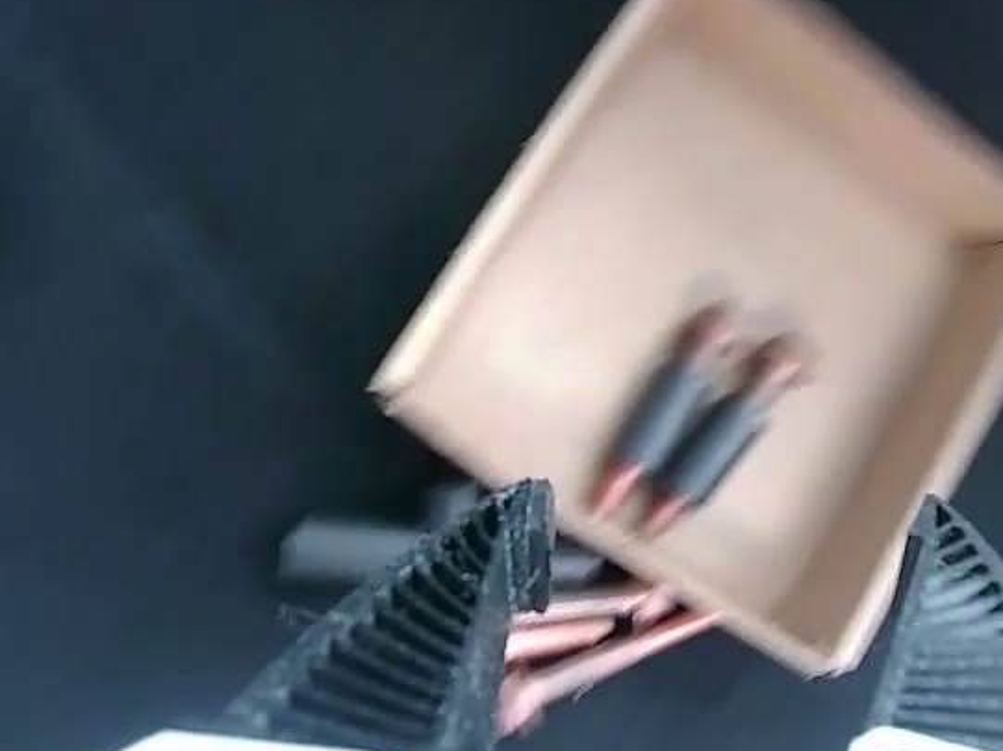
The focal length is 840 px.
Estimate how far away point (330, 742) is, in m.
0.082
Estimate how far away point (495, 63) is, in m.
0.277
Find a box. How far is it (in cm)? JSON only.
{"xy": [731, 145], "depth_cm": 27.9}
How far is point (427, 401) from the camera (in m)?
0.254
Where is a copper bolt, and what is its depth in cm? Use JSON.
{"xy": [529, 692], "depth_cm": 24.9}
